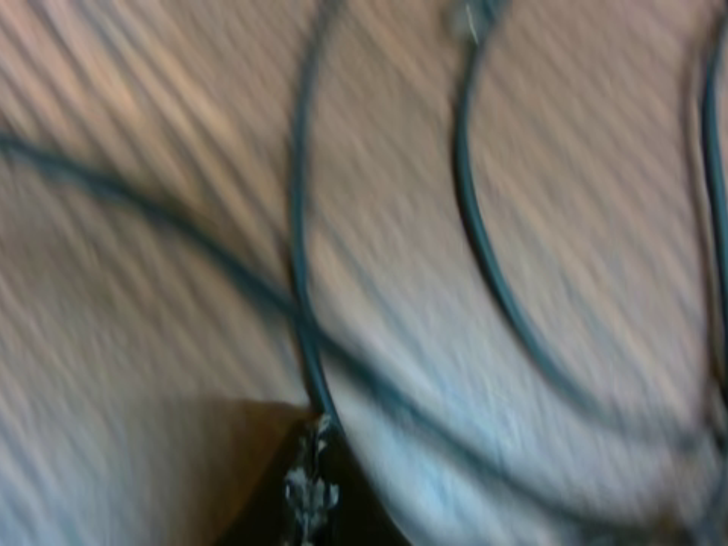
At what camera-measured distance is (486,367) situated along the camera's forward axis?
108 millimetres

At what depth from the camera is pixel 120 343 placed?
0.304 feet

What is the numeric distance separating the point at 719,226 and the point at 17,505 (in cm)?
16.5

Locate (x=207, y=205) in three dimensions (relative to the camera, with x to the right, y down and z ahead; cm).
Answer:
(-3.3, -1.4, 10.0)

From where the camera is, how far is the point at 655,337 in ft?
0.39

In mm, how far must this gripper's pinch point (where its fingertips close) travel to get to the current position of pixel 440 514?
30

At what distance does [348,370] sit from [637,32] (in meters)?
0.11

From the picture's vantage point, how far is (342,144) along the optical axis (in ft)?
0.36

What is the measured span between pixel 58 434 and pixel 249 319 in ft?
0.14

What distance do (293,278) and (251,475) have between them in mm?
40

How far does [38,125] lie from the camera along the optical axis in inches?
3.76

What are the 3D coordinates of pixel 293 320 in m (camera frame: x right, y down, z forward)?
(-0.015, 0.010, 0.101)

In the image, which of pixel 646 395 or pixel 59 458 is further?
pixel 646 395

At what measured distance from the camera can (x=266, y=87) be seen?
0.11 metres

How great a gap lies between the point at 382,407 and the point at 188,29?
92 millimetres

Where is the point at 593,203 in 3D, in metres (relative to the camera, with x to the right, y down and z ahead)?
(0.054, -0.016, 0.121)

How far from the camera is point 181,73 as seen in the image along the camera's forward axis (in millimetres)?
104

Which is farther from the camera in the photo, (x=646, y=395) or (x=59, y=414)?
(x=646, y=395)

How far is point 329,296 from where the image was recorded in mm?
103

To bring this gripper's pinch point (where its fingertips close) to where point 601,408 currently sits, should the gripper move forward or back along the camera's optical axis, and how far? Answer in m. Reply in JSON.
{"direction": "forward", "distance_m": 0.018}

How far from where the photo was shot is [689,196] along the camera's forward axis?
0.416 feet

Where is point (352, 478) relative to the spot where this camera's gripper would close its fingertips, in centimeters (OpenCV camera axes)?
(0.8, -0.5, -2.5)

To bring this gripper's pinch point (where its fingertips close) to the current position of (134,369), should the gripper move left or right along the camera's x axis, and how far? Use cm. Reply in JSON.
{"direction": "left", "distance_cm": 3.5}

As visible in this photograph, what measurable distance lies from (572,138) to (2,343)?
13.2cm
